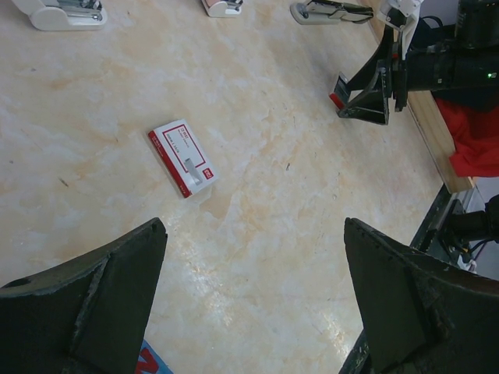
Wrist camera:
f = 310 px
**Ignoring left-right and up-down, how far ahead of the fingers along the gripper's pointing direction is the stapler @ (49, 15)? A rough figure will do. Don't use digits.**
One hundred seventy-two millimetres.

**to reach the small red-edged box @ (182, 155) do the jaws go right?**
No.

**Which way is the stapler @ (49, 15) from the fingertips, left or right, and how far? A rough figure will do. Don't use digits.**
Left by one hundred sixty-two millimetres.

**How far to go forward till I'm level with the small red-edged box @ (182, 155)? A rough figure will do. Don't use digits.**
One hundred twenty-two millimetres.

